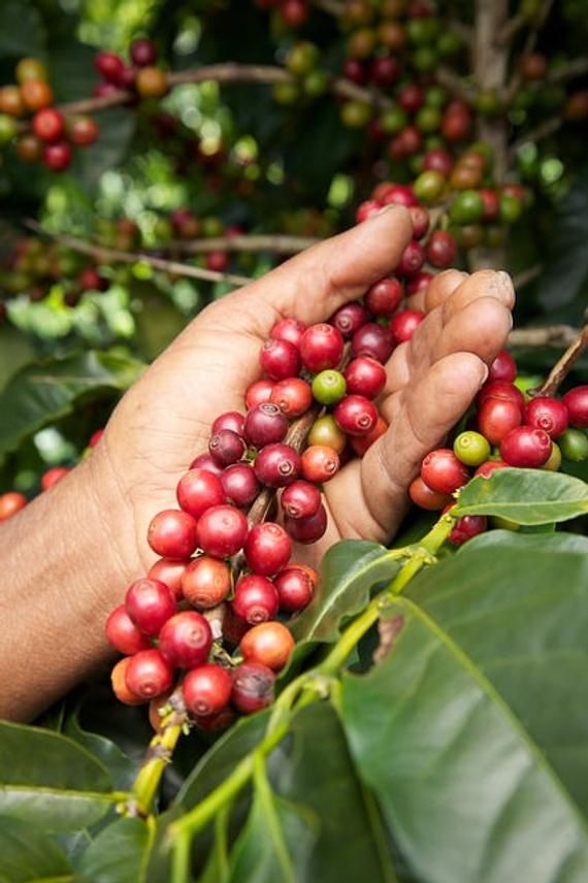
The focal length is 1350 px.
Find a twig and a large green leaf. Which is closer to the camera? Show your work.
Twig: at (136, 259), depth: about 57.9 cm
Large green leaf: at (344, 588), depth: about 34.4 cm
Comparison: 34.4 < 57.9
Closer: large green leaf
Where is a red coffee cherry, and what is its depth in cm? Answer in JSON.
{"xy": [150, 604], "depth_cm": 34.4}
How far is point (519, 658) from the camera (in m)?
0.288
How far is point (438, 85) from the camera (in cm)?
60.8
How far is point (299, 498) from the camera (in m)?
0.382
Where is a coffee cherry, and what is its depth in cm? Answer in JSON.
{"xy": [267, 549], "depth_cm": 36.4}
